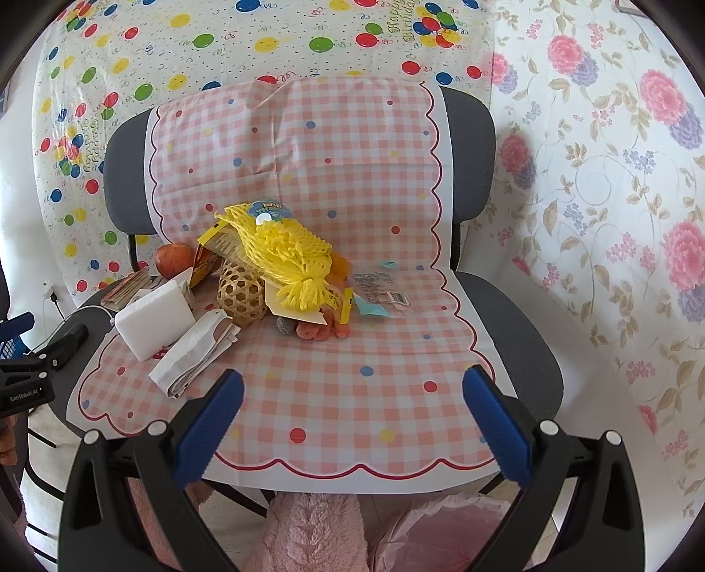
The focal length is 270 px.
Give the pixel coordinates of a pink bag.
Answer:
(441, 533)

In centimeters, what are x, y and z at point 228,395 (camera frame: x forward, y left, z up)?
(9.4, 4.8, -3.9)

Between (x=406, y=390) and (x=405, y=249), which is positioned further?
(x=405, y=249)

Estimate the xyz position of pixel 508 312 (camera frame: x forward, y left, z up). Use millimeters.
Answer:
(375, -245, -24)

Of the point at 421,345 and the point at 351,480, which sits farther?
the point at 421,345

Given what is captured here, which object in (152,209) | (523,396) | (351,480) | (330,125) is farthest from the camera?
(152,209)

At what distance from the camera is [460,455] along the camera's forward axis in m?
0.217

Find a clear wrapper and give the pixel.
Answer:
(379, 293)

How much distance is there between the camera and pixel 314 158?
399mm

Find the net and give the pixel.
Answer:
(282, 255)

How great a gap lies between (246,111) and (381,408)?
472 millimetres

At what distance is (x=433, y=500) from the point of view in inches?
12.41

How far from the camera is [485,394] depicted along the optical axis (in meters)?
0.088

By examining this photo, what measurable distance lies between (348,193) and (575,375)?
614 mm

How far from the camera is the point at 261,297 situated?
32.3 centimetres

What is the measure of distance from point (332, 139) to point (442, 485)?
0.495 m

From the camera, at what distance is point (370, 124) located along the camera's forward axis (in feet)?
1.278

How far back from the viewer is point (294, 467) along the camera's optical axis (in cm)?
21.3

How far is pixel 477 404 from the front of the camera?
94 millimetres

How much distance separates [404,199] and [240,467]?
0.457m
